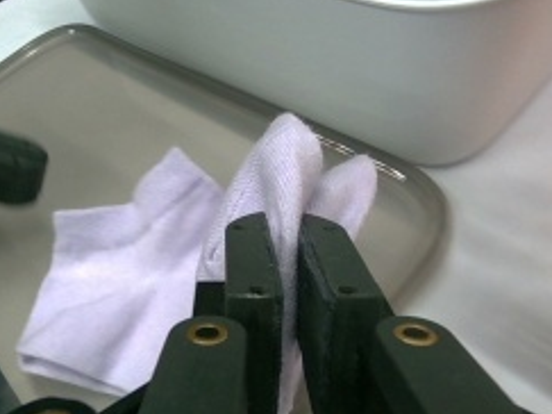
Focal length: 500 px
3D dist point column 505, row 226 to point column 435, row 276 (centimeters):
3.4
point column 528, row 80 observed depth (centimeters):
20.2
point column 546, row 153 distance from lens (centimeters):
20.8
point column 425, row 114 range from camera (centimeters):
18.7
nearest to cam (point column 505, row 226|point column 162, row 1):
point column 505, row 226
lens-to-point column 435, row 276 distance (centimeters):
18.1
